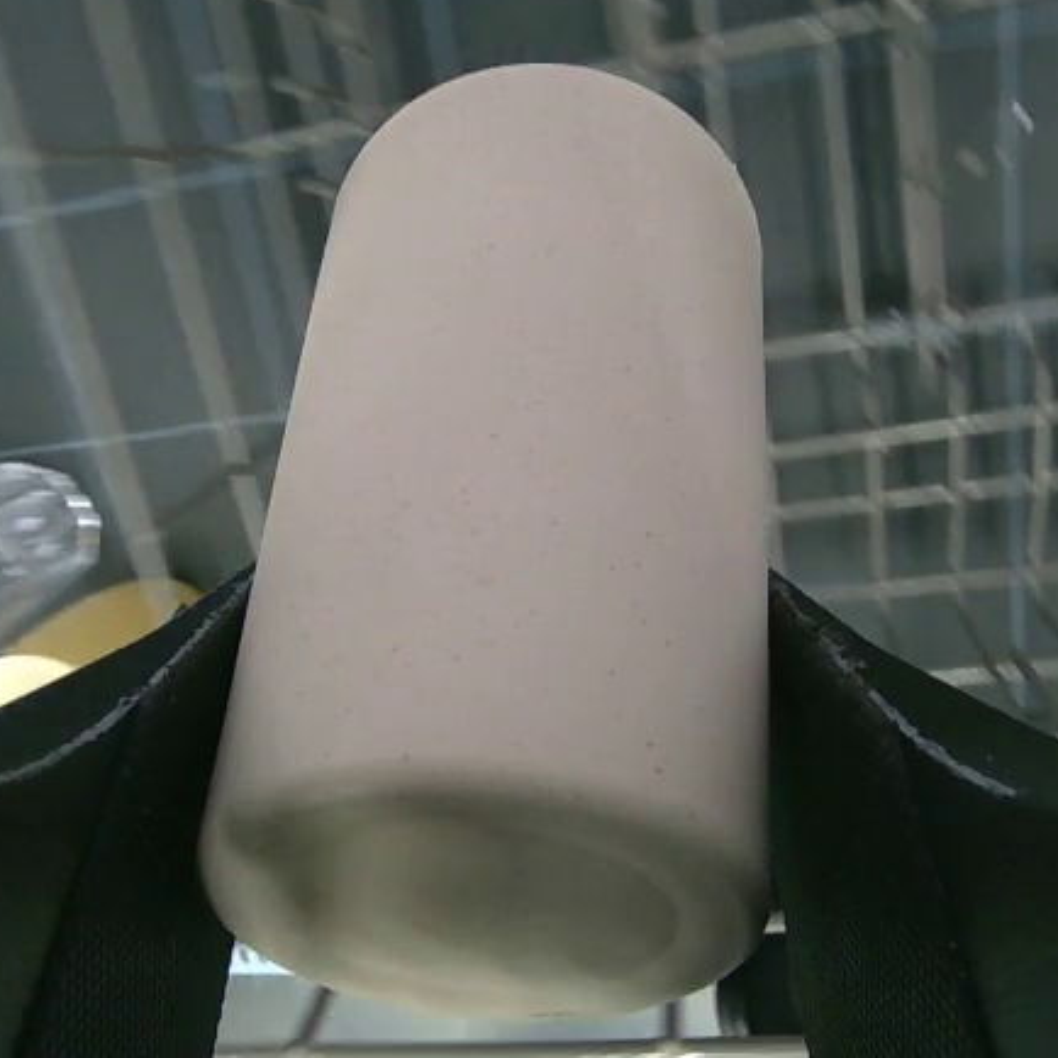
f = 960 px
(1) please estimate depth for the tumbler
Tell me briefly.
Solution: Depth: 10.0 cm.
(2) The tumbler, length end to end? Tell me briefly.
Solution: 13.3 cm, roughly.
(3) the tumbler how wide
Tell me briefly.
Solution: Best guess: 6.1 cm.
